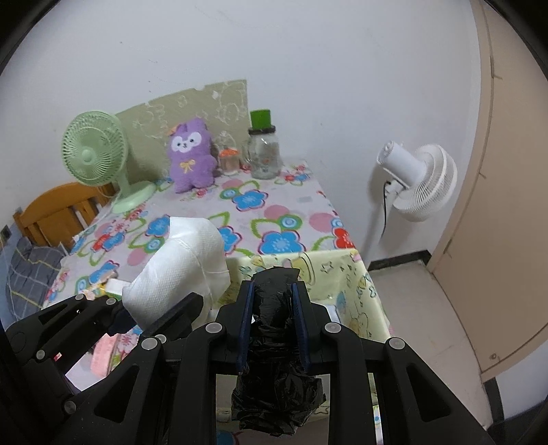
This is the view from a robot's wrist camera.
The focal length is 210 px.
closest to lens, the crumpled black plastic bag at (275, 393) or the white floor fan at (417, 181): crumpled black plastic bag
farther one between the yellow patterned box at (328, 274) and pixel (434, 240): pixel (434, 240)
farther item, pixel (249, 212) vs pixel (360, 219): pixel (360, 219)
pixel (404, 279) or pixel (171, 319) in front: pixel (171, 319)
